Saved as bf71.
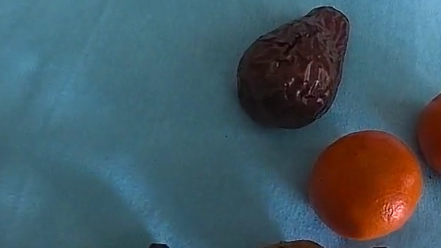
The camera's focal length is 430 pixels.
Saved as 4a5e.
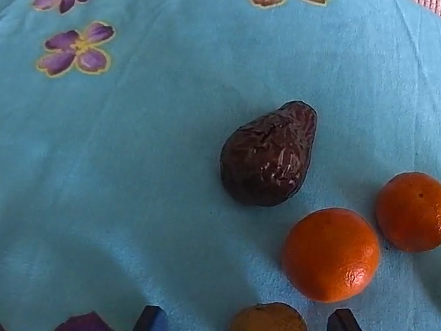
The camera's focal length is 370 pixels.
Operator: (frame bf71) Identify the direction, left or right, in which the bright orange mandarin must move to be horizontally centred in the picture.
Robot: left
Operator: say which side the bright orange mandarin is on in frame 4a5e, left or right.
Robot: right
